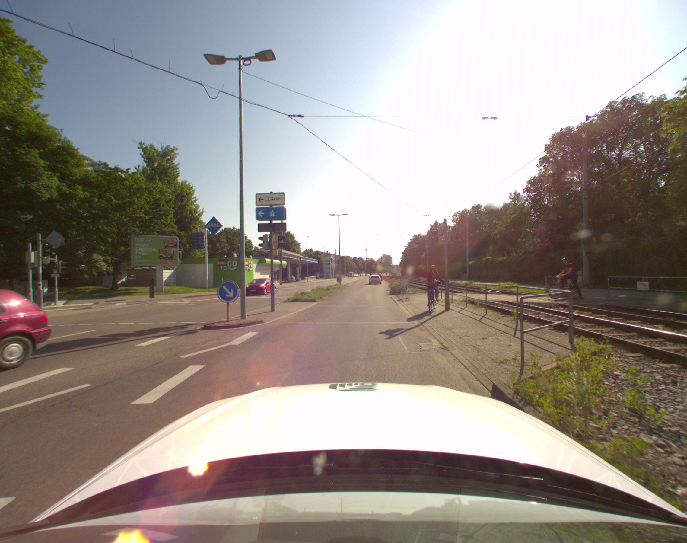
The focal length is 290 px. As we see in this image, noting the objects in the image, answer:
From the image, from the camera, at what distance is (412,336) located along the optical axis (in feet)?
23.0

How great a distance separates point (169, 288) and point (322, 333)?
92.7ft

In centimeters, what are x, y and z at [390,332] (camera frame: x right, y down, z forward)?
(121, 154, 745)

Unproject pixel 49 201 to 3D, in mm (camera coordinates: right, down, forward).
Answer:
(-21989, -5146, 22384)

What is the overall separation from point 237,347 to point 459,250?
5648cm

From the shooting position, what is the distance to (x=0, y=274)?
2412cm

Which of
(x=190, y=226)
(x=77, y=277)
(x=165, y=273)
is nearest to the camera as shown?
(x=165, y=273)

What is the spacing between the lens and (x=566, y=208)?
27736 millimetres

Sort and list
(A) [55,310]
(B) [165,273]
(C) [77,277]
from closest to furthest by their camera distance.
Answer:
(A) [55,310] → (B) [165,273] → (C) [77,277]

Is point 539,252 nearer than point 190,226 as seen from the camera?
Yes

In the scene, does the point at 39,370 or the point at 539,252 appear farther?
the point at 539,252

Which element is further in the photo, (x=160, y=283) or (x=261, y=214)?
(x=160, y=283)

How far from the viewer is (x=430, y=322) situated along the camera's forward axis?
8668 millimetres

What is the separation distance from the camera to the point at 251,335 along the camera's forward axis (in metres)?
7.39

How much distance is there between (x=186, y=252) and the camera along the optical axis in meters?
49.8

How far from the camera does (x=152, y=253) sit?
28.2 metres

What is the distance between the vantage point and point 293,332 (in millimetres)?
7744

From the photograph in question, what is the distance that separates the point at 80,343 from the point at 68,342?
0.68ft

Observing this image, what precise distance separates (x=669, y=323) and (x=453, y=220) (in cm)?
5478

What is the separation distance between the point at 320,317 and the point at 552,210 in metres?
39.2

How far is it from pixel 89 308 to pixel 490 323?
31.9ft

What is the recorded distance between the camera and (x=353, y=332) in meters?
7.57

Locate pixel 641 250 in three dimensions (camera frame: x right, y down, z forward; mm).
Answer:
(16983, -1149, 16306)
